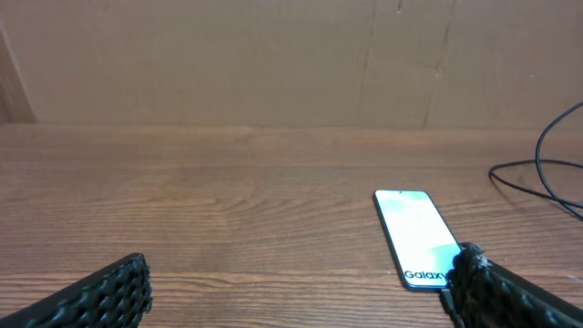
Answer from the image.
Q1. How distant is the phone from the gripper fingertips? A rough figure will do. Tell me briefly.
A1. About 28 cm straight-line.

